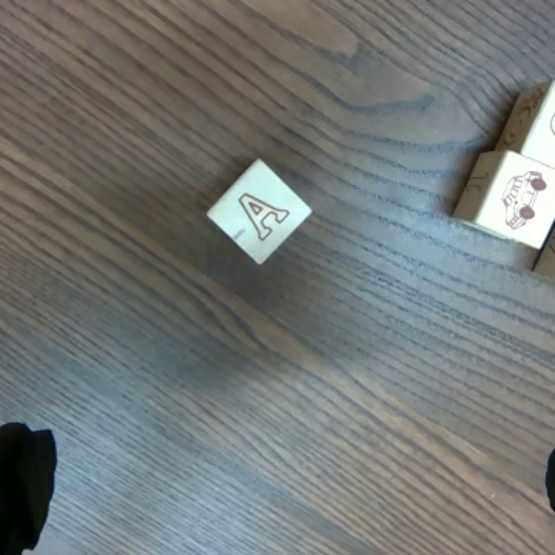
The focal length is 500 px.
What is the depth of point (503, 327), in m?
0.235
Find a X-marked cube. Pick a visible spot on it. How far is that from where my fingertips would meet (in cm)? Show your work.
Where the fingertips would meet: at (277, 456), depth ≈ 9.5 cm
X-marked cube: at (258, 213), depth ≈ 19.6 cm
Ahead = object depth − fingertip depth = 19.6 − 9.5 = 10.1 cm
Right of the fingertips ≈ -0.8 cm
Down from the fingertips ≈ -5.9 cm
Distance = √(ahead² + right² + down²) = √(10.1² + (-0.8)² + (-5.9)²) = 11.7 cm
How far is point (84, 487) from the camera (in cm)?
25.0
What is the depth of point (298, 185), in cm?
22.4
